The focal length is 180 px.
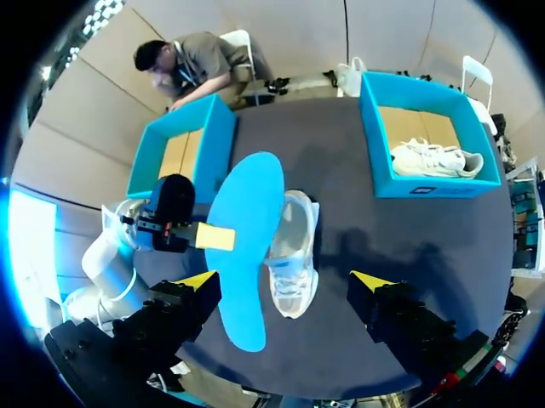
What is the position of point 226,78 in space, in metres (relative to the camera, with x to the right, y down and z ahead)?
(-0.328, -0.743, 0.783)

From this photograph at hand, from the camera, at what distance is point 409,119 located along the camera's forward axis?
402 millimetres

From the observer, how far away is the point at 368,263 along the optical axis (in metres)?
0.380

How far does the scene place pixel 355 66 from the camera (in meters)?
1.048

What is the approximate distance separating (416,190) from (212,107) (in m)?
0.555

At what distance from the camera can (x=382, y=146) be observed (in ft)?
0.983

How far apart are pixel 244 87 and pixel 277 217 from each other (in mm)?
1180

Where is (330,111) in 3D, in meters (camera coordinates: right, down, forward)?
(0.139, -0.295, 0.474)

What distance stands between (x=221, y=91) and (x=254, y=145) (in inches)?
24.84

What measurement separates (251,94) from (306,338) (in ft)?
5.088

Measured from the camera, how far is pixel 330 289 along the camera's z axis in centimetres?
39.0

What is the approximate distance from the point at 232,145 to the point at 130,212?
1.279ft

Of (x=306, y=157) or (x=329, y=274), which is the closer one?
(x=329, y=274)

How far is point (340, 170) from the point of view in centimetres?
43.7

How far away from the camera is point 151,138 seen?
0.535 m

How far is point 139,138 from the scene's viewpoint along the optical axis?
5.112 feet

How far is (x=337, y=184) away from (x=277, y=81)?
152.8cm

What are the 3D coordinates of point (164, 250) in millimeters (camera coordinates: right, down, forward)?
(-157, 54, 193)

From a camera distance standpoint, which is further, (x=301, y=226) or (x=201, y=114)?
(x=201, y=114)

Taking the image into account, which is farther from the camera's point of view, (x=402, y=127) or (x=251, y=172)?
(x=402, y=127)

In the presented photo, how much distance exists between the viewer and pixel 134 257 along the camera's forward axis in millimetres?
587

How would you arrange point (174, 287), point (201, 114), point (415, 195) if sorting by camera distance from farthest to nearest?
point (201, 114), point (415, 195), point (174, 287)

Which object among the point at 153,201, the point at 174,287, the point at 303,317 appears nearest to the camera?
the point at 174,287
